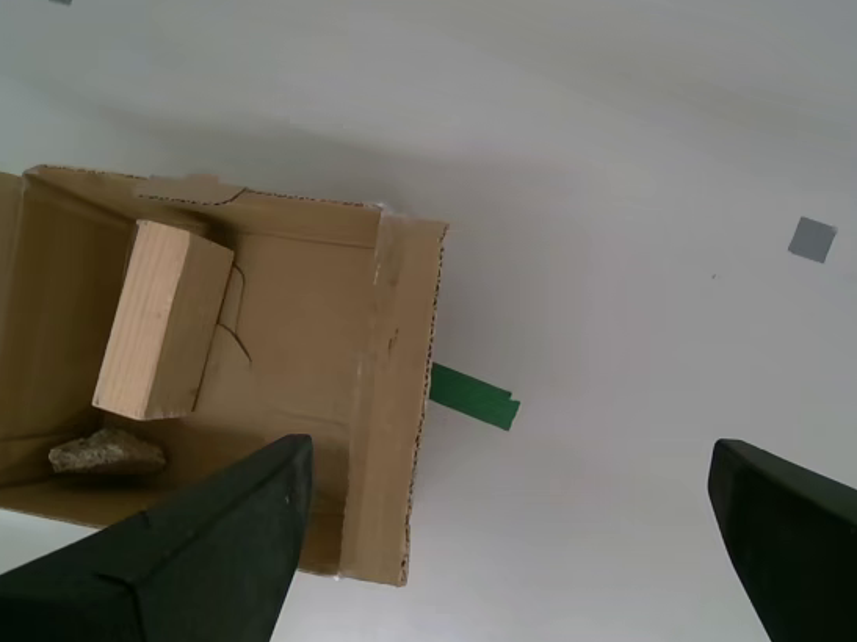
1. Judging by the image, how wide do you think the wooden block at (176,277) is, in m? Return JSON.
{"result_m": 0.063}
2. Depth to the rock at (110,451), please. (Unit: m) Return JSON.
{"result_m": 0.396}
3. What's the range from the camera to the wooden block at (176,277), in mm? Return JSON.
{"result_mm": 380}
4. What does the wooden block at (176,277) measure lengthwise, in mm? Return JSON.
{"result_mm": 120}
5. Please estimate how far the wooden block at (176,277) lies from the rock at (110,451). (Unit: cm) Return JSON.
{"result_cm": 12.3}
